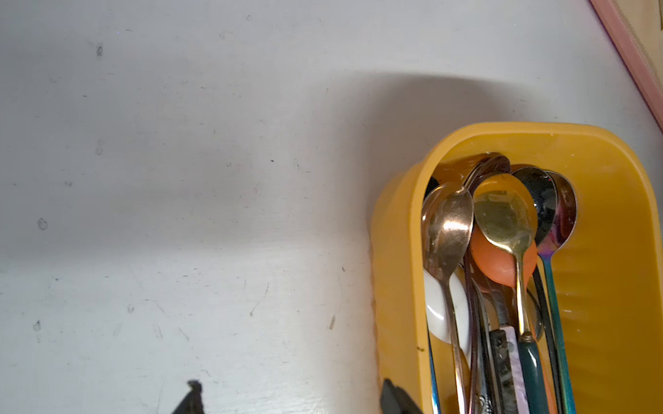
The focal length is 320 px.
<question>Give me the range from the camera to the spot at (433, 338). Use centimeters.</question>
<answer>Depth: 22cm.</answer>
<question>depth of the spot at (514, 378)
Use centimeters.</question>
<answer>That's 21cm.</answer>
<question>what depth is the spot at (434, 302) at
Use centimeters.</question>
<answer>Depth: 20cm.</answer>
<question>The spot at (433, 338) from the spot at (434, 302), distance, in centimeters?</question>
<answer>The distance is about 3cm.</answer>
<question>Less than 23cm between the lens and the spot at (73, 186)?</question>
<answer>yes</answer>
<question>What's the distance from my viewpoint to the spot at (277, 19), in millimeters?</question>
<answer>206mm.</answer>
